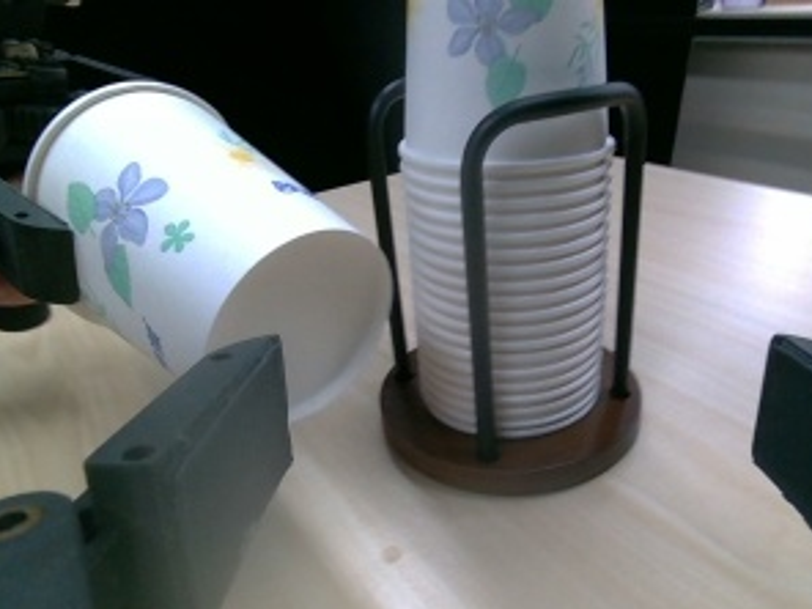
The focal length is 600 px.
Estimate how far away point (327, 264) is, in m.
0.138
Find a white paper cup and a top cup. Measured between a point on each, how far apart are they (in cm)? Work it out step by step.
White paper cup: pixel (220, 261), depth ≈ 12.3 cm
Top cup: pixel (495, 50), depth ≈ 16.5 cm
Gap in the image plane ≈ 8.6 cm
Depth gap = 16.5 - 12.3 = 4.2 cm
Total distance = √(gap in the image plane² + depth gap²) = √(8.6² + 4.2²) = 9.6 cm
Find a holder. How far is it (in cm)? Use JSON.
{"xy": [555, 459], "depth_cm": 20.7}
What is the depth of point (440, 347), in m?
0.210
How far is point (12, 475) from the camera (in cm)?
23.0
